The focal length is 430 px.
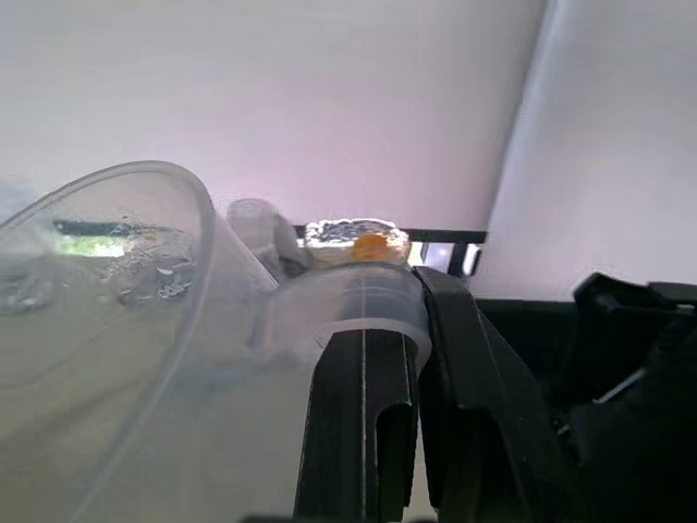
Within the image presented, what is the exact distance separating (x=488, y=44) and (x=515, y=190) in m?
0.300

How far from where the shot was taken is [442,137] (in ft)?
2.761

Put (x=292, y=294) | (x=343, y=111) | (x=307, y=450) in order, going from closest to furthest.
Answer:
1. (x=307, y=450)
2. (x=292, y=294)
3. (x=343, y=111)

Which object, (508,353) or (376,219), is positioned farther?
(376,219)

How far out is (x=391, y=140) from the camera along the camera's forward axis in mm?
823

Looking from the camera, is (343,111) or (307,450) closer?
(307,450)

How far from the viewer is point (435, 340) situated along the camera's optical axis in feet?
0.234

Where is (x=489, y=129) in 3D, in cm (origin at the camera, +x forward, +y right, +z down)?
(85.2, 29.2, -26.3)

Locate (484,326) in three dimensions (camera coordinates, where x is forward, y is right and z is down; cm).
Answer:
(7.3, 2.4, 1.1)

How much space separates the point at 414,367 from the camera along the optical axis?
0.068 m

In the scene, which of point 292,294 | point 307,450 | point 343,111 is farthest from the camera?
point 343,111

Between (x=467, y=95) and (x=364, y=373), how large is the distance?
0.854 metres

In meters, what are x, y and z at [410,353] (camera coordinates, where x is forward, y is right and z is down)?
(0.070, 0.011, 0.015)

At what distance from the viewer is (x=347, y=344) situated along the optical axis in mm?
71

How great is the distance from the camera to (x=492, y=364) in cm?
6.5

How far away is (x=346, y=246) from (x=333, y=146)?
228 mm

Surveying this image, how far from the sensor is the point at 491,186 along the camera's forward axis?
907mm

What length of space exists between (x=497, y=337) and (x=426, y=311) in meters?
0.014

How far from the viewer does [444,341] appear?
69 millimetres

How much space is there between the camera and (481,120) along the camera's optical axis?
0.842 m

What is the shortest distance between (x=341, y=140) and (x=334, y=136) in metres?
0.014
